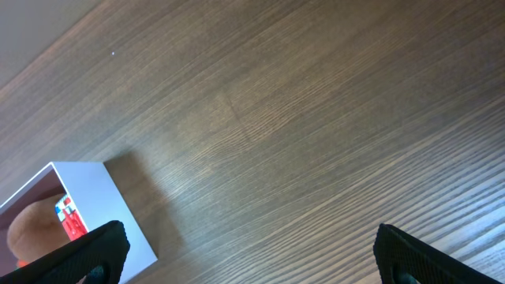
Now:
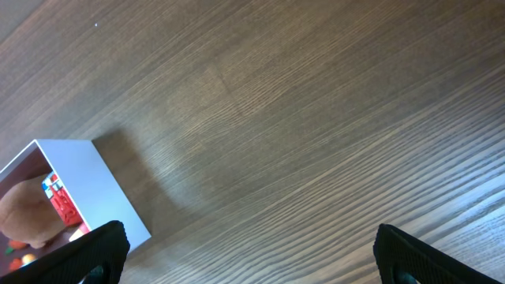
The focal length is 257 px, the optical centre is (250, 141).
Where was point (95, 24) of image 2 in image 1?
[112, 53]
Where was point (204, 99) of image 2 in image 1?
[213, 124]
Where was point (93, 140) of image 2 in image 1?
[105, 162]
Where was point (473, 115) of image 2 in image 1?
[476, 144]
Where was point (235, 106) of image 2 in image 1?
[243, 131]
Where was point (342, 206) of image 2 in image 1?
[349, 232]
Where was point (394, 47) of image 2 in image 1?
[397, 78]
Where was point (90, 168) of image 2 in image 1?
[101, 190]
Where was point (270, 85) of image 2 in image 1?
[277, 112]
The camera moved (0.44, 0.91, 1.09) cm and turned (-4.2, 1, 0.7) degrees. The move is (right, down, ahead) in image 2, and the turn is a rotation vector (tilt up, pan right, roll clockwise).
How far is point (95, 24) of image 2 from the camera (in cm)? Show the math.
Match in image 1: (112, 53)
Lens distortion: small
Without the rotation = (112, 53) rotated by (4.2, -1, -0.7) degrees = (101, 32)
Parallax in y = 32 - 24 = 8 px, too small to triangulate
Depth by eye ≈ 42.8 cm
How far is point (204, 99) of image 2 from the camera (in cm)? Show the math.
Match in image 1: (213, 124)
Lens distortion: small
Without the rotation = (213, 124) rotated by (4.2, -1, -0.7) degrees = (208, 105)
Parallax in y = 105 - 99 = 6 px, too small to triangulate
Depth by eye ≈ 38.3 cm
